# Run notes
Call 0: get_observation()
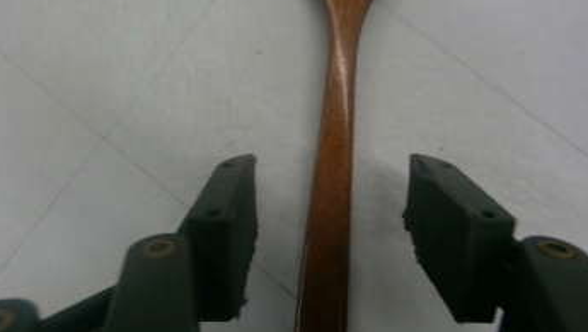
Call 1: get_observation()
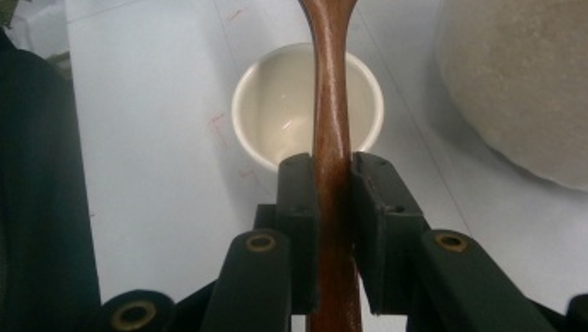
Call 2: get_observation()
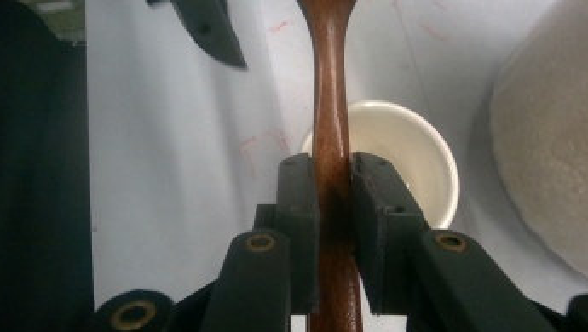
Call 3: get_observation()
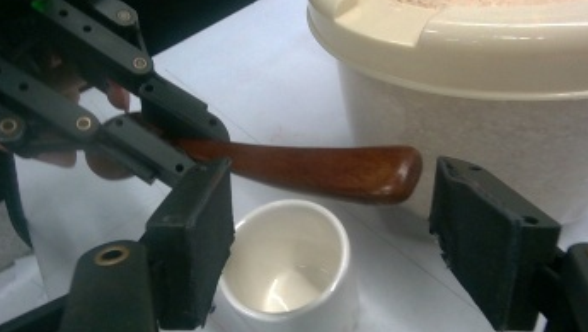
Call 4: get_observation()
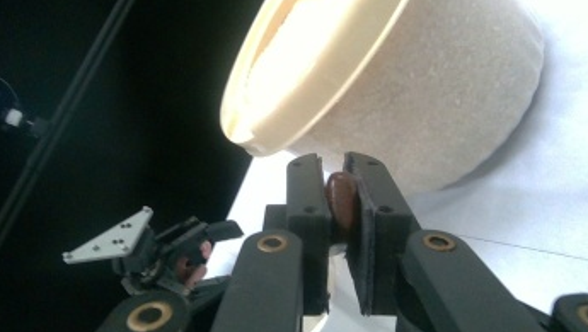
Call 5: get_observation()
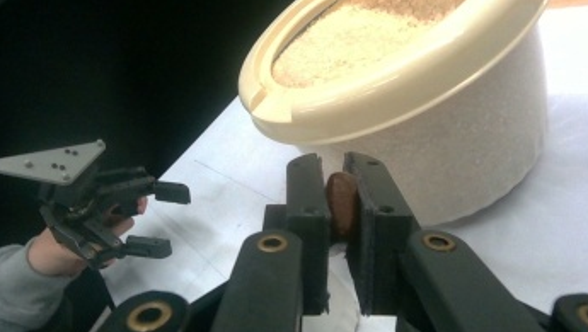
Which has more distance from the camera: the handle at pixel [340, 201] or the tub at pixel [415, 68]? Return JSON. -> {"result": "tub"}
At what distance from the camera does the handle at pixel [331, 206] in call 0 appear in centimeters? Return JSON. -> {"result_cm": 10.0}
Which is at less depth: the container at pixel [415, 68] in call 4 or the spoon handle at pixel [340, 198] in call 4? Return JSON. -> {"result": "spoon handle"}
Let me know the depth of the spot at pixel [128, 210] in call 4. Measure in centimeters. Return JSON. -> {"result_cm": 117.4}
